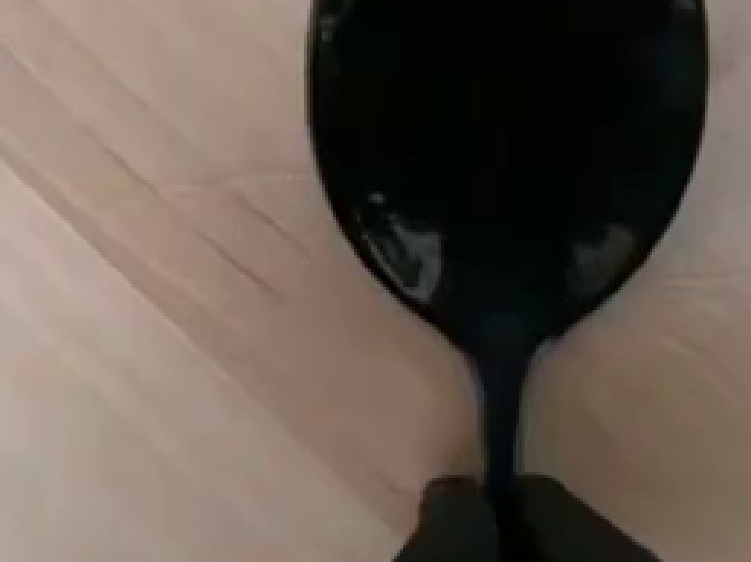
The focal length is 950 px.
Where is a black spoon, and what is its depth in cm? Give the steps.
Location: (505, 21)
Endpoints: (332, 199), (679, 199)
Size in the image = 679 - 332 = 347 px
Physical size ≈ 3.4 cm
Depth = focal length × physical size / size in the image = 950 × 3.4 / 347 = 9.3 cm
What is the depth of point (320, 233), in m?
0.098
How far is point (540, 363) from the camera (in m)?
0.099
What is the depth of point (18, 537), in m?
0.105
